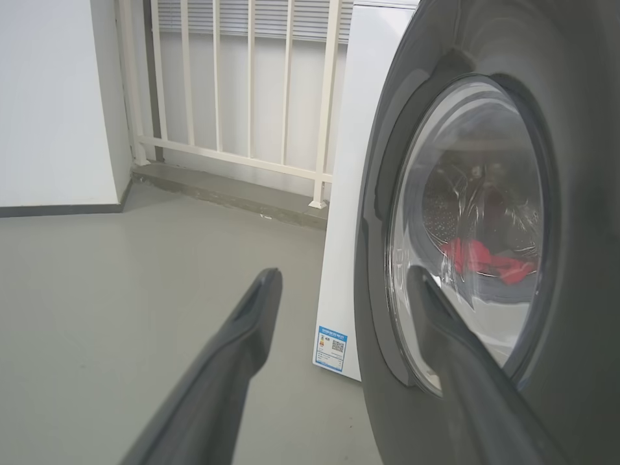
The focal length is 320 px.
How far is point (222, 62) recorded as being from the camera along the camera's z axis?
158.0 cm

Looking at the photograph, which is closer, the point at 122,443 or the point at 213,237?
the point at 122,443

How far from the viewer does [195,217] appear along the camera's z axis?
5.307 ft

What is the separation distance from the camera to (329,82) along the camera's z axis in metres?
1.37

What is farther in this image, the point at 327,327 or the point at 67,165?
the point at 67,165

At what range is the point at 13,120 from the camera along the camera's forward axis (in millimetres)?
1317

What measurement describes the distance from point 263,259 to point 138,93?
1192 mm

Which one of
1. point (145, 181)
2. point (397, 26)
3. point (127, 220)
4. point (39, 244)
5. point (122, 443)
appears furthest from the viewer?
point (145, 181)

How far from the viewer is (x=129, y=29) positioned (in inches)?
63.19

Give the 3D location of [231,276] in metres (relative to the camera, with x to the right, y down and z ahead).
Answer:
(-0.270, 0.159, 1.126)

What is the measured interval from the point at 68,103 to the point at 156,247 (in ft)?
2.25

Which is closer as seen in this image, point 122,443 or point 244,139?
point 122,443

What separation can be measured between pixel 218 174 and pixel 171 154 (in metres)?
0.31

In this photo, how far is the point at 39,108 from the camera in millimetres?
1328

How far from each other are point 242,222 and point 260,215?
0.14 meters

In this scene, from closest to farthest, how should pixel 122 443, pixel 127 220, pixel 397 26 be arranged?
pixel 397 26, pixel 122 443, pixel 127 220

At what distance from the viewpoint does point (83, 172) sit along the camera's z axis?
146.1cm

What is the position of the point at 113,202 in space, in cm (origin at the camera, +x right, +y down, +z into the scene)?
(-90.3, -13.7, 154.9)

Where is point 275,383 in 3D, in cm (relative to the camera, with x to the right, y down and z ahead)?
(-7.8, 34.9, 71.6)

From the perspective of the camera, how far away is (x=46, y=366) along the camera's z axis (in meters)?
0.72

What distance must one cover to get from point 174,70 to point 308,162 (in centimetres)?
82.2

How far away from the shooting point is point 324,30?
4.407 feet

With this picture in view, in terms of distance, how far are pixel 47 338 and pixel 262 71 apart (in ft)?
4.28
